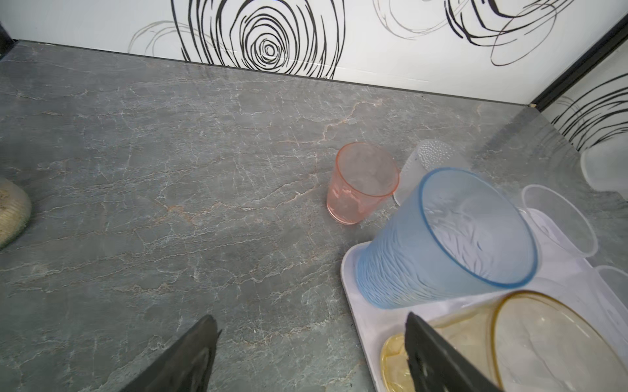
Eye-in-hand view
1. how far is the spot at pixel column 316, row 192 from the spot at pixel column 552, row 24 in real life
Roughly 647 mm.
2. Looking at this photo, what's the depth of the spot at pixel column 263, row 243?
Roughly 257 mm.
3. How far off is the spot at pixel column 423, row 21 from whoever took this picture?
Roughly 445 mm.
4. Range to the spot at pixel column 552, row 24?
Roughly 480 mm.
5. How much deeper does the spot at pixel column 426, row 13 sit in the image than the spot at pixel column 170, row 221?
Roughly 187 mm.
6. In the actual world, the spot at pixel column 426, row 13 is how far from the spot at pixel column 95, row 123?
Roughly 592 mm.
